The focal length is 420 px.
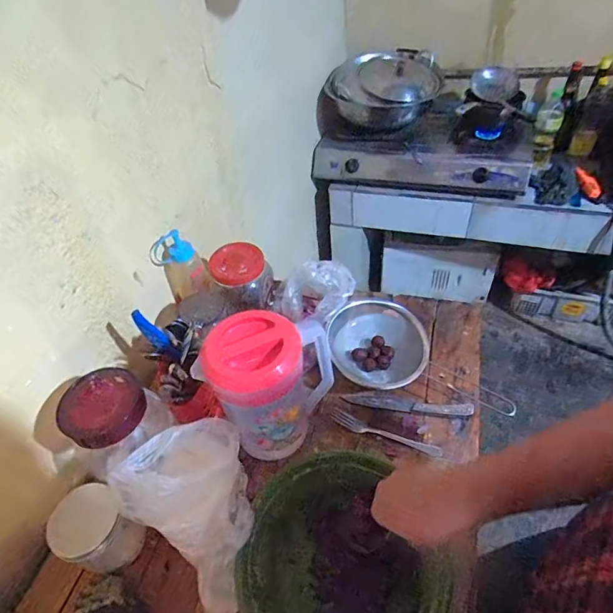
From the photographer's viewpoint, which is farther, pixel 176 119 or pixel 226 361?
pixel 176 119

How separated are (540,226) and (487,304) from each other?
20.01 inches

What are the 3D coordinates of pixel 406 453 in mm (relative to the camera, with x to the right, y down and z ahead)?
(152, 225, 648)

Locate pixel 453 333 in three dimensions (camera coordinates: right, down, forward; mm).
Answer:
(281, 51, 811)

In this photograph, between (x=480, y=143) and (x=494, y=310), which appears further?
(x=494, y=310)

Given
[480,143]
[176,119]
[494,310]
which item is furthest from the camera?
[494,310]

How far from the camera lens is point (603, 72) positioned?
147.3cm

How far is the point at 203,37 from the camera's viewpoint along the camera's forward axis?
81.9 centimetres

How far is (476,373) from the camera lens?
747 millimetres

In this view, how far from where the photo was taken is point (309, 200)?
7.479 feet

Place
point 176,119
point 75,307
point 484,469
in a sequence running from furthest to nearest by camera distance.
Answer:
point 176,119
point 75,307
point 484,469

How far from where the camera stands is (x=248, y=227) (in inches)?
91.23

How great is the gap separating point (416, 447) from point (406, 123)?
3.924 ft

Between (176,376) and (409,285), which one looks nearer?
(176,376)

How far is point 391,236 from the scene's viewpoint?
1685 mm

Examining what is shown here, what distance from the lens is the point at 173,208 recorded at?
828 mm

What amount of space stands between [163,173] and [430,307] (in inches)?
22.57

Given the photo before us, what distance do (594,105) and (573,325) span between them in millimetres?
855

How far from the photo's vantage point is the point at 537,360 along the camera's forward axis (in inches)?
67.71

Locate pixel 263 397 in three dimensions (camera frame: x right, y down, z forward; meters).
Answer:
(-0.053, 0.112, 0.522)

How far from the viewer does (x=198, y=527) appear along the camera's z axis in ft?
1.589

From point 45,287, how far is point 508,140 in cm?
142.1

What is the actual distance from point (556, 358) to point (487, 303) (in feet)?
1.143
